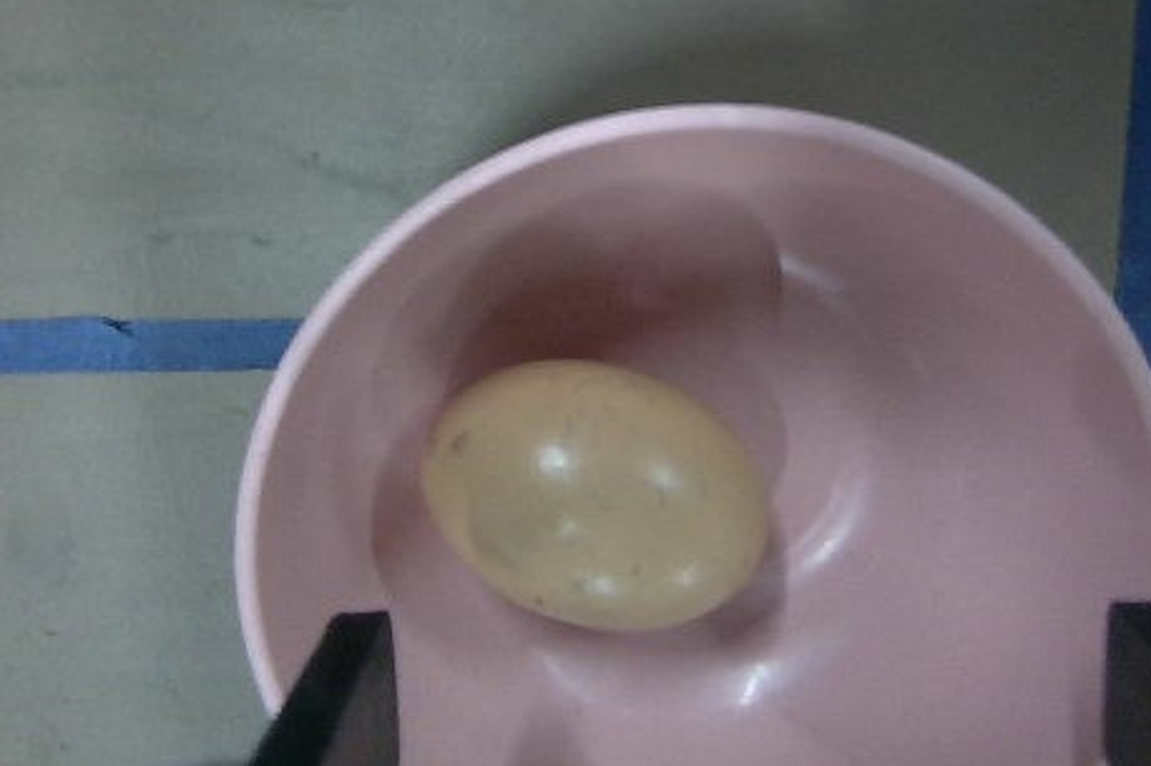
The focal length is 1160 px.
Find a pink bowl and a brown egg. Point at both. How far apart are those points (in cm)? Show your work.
Pink bowl: at (936, 388), depth ≈ 20.2 cm
Brown egg: at (601, 501), depth ≈ 18.7 cm
Difference across the image ≈ 6.0 cm
Depth difference = 20.2 − 18.7 = 1.5 cm
Distance = √(difference across the image² + depth difference²) = √(6.0² + 1.5²) = 6.2 cm
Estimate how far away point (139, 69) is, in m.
0.21
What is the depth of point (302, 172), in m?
0.21
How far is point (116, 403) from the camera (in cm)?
21.7
